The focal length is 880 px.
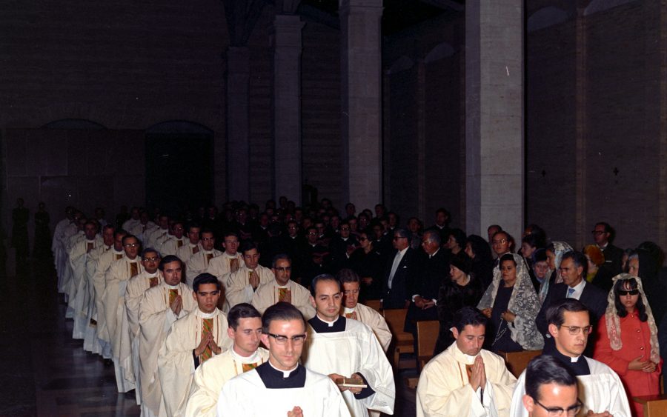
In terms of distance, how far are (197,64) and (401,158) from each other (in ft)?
23.8

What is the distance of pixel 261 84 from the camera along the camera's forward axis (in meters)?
28.5

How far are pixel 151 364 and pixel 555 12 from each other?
41.4 feet

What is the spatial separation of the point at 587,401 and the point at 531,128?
14.9 m

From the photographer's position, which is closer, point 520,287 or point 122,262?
point 520,287

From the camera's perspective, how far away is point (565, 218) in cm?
1805

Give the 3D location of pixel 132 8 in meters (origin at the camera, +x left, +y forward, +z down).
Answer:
(6.26, 27.36, -6.22)

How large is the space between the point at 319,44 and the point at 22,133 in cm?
968

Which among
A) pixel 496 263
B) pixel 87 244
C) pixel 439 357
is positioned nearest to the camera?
pixel 439 357

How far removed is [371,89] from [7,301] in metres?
8.08

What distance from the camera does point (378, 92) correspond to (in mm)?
16969

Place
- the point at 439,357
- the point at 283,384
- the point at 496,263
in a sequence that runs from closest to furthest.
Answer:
the point at 283,384 < the point at 439,357 < the point at 496,263

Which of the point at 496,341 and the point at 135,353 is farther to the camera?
the point at 135,353

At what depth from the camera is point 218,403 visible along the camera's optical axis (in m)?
4.75

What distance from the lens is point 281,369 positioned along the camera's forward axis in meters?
4.65

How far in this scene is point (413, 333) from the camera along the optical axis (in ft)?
31.1

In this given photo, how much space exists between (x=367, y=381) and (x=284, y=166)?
16.1 m

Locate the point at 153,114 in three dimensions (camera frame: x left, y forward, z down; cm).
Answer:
(567, 2777, -297)

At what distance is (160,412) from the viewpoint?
7.54 meters

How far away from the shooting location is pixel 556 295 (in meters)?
7.23

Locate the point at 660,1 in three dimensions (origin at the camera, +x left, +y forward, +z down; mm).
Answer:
(-5562, 14961, -3515)

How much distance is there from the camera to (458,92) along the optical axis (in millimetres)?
22781
